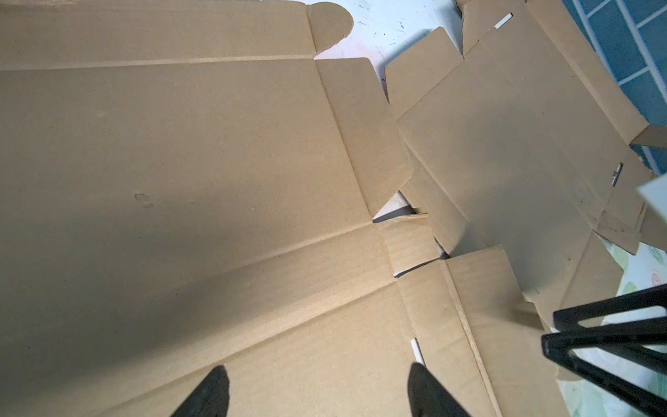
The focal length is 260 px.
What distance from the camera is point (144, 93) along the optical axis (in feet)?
0.627

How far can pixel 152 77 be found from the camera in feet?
0.645

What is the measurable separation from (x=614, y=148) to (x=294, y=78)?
50.7 cm

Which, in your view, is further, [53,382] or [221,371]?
[53,382]

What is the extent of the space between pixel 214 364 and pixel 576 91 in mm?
595

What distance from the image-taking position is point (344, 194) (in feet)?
0.762

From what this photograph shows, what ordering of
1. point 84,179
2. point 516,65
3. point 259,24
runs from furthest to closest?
point 516,65 > point 259,24 > point 84,179

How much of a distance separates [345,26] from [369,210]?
7.53 inches

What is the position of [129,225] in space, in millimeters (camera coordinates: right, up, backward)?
(-139, -11, -163)

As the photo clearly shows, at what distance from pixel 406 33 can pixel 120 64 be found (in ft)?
0.965

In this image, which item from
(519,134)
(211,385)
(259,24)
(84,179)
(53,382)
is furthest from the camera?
(519,134)

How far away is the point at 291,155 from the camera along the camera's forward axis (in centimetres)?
22.3

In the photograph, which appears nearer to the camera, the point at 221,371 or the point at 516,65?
the point at 221,371

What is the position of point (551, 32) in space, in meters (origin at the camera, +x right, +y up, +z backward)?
(0.342, 0.258, -0.453)

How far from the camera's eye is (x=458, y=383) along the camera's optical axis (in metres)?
0.225

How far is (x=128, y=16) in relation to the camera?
0.203 m

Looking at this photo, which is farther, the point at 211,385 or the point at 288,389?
the point at 288,389

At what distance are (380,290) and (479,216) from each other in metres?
0.147

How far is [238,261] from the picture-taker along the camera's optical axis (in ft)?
0.601

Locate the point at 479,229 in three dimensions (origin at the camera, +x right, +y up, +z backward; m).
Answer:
(0.154, -0.022, -0.283)

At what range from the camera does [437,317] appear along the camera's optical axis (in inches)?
9.23

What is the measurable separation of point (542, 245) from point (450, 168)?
0.469 feet

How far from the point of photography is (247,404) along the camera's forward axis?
16.0 centimetres
